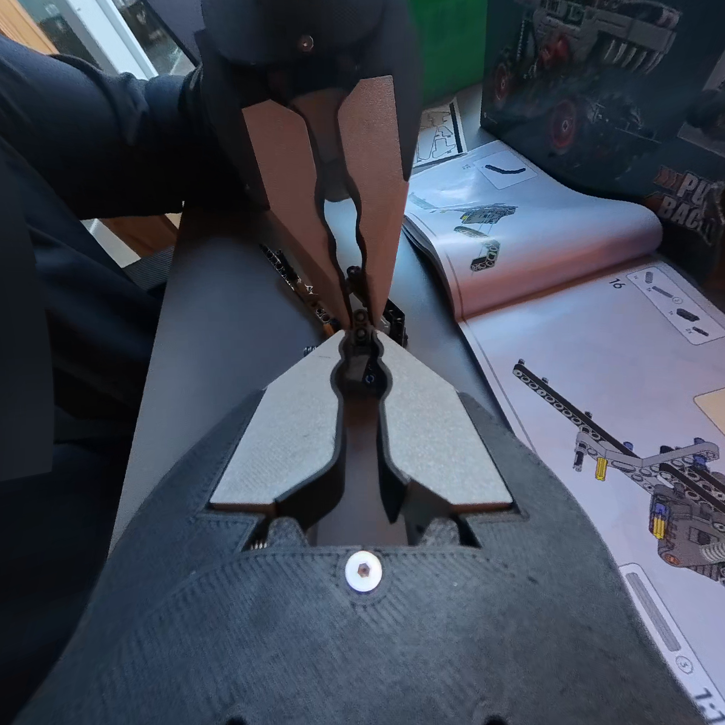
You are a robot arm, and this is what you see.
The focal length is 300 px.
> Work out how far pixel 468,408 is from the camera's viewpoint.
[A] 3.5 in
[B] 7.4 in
[A]
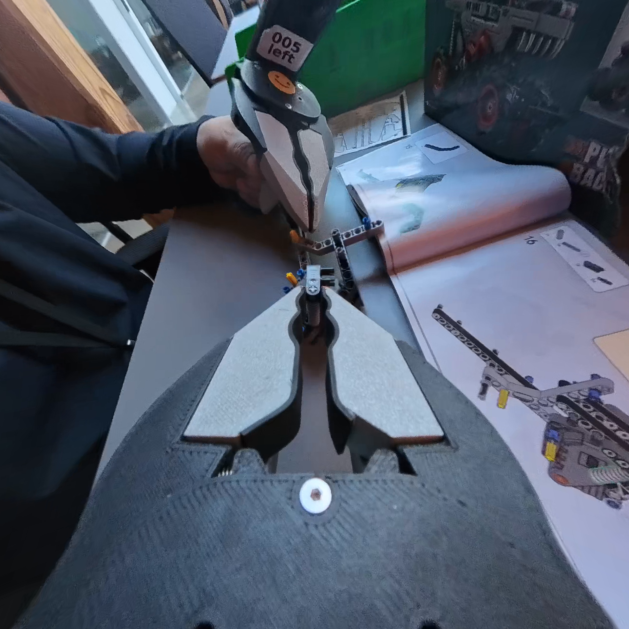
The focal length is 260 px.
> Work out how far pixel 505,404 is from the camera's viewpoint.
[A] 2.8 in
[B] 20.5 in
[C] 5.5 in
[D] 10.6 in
[C]
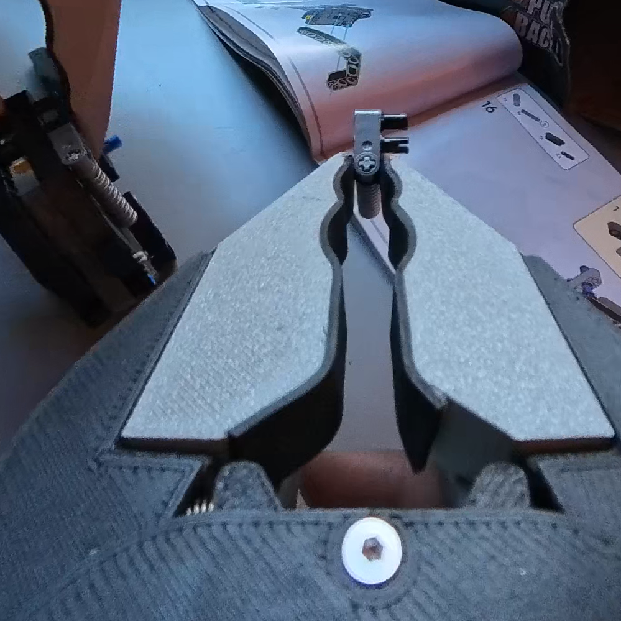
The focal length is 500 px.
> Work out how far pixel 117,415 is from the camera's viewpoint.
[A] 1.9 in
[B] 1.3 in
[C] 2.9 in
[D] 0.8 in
[C]
